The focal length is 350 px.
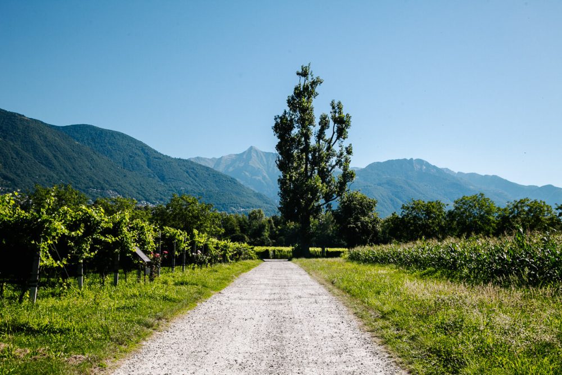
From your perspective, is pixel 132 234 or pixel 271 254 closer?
pixel 132 234

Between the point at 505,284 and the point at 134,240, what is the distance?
15383 mm

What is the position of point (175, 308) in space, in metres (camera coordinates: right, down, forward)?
(-2.87, 3.27, 9.48)

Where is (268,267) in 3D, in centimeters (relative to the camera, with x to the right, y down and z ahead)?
(-117, 781, 3403)

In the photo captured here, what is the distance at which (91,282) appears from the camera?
1411 centimetres

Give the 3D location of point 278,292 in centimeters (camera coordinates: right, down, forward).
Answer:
(-10, 417, 1391)

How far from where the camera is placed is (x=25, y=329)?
6570 mm

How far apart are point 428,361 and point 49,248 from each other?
11.1 m

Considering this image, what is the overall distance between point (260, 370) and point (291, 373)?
1.54 feet

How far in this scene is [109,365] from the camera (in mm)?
5258

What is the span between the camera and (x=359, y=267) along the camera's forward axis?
2586 centimetres

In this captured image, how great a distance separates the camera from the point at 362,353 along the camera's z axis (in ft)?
19.7

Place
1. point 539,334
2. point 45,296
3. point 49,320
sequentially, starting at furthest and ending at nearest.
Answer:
point 45,296
point 49,320
point 539,334

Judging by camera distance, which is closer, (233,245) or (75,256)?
(75,256)

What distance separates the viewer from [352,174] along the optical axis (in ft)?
178

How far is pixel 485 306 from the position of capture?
823 centimetres

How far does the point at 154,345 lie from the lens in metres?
6.32

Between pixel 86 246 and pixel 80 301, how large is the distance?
300cm

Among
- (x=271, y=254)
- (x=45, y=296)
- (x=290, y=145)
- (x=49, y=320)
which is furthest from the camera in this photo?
(x=271, y=254)

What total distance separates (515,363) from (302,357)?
308cm

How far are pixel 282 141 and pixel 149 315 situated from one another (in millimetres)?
45041

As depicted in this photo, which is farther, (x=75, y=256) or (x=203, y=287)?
(x=203, y=287)

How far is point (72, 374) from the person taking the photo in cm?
475
